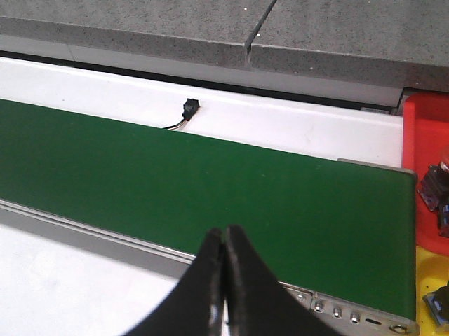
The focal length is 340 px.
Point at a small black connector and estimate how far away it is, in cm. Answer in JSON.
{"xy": [192, 104], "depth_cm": 55.4}
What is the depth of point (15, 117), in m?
0.482
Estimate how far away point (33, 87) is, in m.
0.651
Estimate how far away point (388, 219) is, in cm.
32.3
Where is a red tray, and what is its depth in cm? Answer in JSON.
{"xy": [426, 110], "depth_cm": 48.8}
